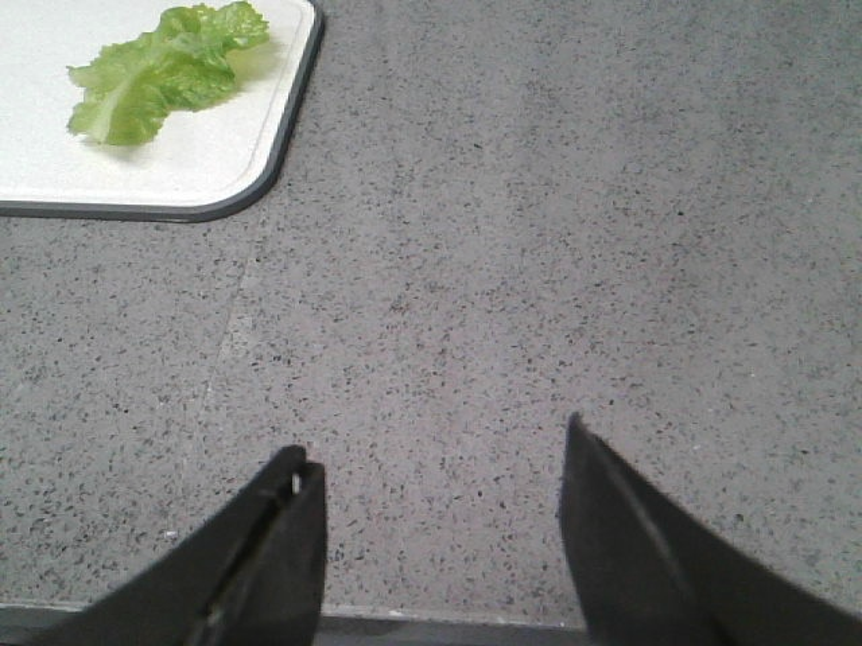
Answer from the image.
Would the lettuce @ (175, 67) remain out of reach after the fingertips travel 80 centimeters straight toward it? No
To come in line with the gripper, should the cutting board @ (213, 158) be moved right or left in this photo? right
